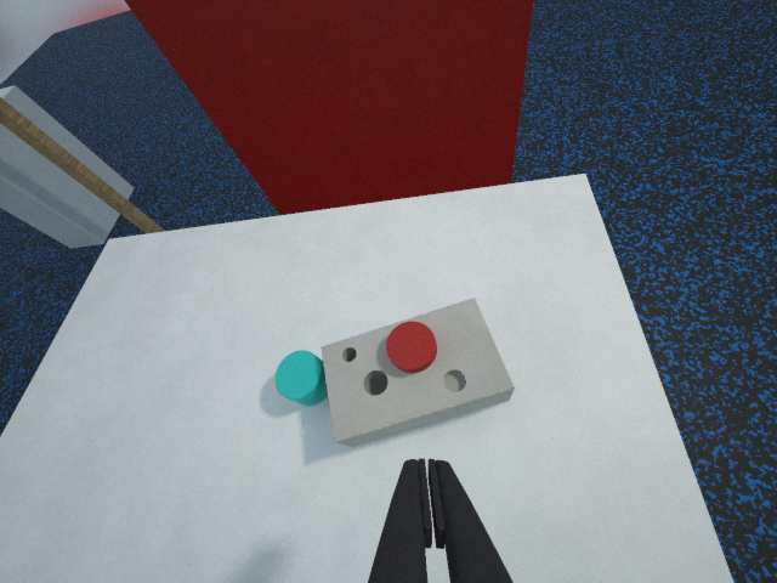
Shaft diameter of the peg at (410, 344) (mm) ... 32
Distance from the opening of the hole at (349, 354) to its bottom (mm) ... 19
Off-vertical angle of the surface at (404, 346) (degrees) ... 90
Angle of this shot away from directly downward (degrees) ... 32
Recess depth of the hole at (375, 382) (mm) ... 18
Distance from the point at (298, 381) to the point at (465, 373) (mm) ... 116
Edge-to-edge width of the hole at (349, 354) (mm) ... 10
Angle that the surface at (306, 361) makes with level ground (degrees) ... 0
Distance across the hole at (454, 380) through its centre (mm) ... 14
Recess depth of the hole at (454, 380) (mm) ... 5
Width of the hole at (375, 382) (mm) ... 16
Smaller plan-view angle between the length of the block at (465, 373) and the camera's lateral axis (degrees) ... 14
